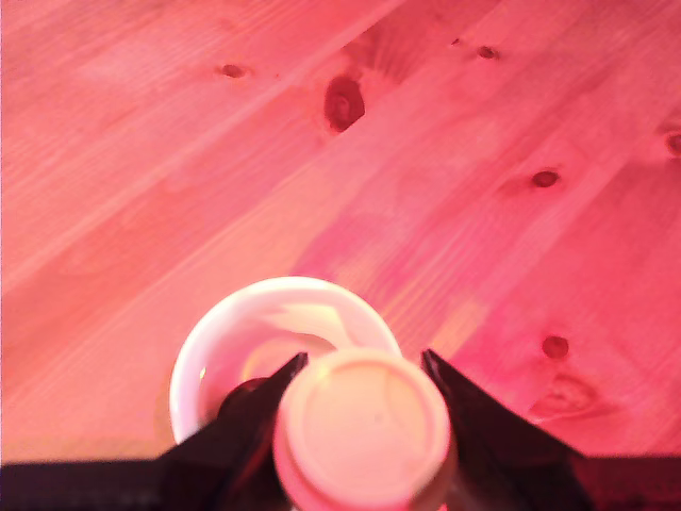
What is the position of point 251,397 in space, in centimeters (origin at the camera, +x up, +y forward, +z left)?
(-2.9, 10.2, 1.9)

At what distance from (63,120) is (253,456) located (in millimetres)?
275

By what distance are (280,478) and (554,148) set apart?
0.949ft

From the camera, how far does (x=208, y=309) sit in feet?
0.823

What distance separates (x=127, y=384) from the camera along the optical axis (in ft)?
0.767

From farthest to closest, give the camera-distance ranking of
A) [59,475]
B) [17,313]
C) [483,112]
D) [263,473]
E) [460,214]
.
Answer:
[483,112] > [460,214] > [17,313] > [263,473] > [59,475]

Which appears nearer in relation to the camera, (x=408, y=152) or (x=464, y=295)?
(x=464, y=295)

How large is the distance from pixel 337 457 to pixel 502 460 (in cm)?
2.6

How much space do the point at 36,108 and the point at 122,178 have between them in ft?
0.233

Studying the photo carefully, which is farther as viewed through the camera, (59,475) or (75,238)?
(75,238)

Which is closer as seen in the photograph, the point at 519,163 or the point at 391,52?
the point at 519,163

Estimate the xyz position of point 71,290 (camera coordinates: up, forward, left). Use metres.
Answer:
(-0.016, 0.248, 0.139)

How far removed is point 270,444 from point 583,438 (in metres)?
0.215

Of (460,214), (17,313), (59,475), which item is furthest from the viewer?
(460,214)

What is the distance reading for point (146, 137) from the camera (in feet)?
0.930

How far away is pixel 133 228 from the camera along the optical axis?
263 mm

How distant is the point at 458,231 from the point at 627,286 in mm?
102

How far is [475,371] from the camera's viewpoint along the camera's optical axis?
0.828ft

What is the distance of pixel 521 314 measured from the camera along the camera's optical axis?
0.266m

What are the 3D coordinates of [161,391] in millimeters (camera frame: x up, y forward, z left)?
(-64, 235, 89)

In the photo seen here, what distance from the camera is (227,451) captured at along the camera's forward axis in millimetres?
80

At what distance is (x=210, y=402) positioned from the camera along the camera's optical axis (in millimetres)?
188

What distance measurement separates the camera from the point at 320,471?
0.259 feet
